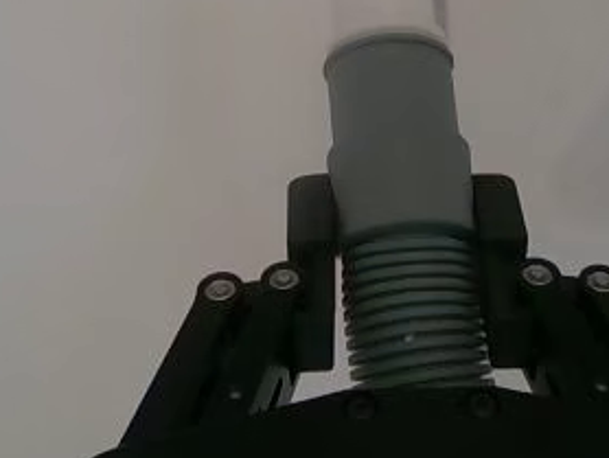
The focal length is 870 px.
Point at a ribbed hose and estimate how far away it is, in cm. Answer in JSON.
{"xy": [410, 283], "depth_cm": 14.7}
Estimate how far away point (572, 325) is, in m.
0.135
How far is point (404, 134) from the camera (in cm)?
15.8
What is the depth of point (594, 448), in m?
0.102
